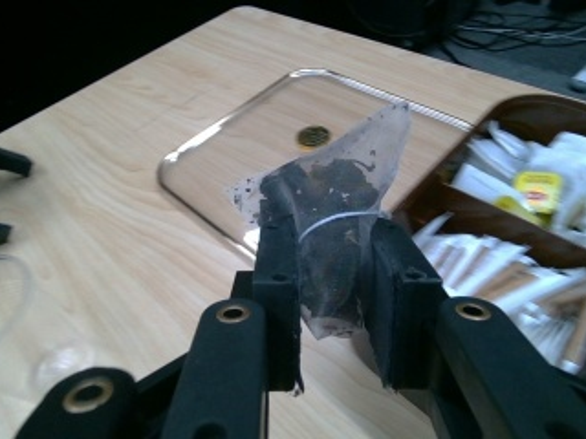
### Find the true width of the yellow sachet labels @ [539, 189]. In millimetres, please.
32 millimetres wide.

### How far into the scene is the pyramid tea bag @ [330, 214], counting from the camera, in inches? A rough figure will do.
The pyramid tea bag @ [330, 214] sits about 4 inches away.

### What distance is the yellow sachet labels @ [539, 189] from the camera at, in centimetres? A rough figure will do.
28 centimetres, roughly.

